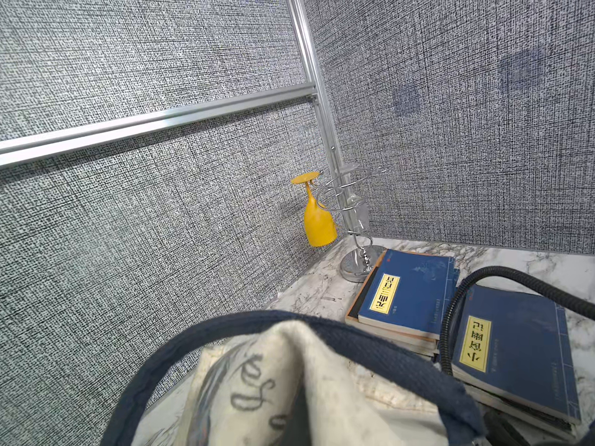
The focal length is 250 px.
[request] What's the distance from my viewpoint to pixel <591, 169> in cm?
[reply] 44.3
[request] Pixel <429, 107> — depth in cm?
[reply] 60.6
[request] Depth-wise, which is further back, pixel <258, 404> or pixel <570, 169>?
[reply] pixel <570, 169>
[request] Of the two, pixel <138, 129> and pixel <331, 74>, which one is farther back?
[reply] pixel <331, 74>
[request] How far into the scene is pixel <103, 352>, counting from the camera in cm?
[reply] 48.1
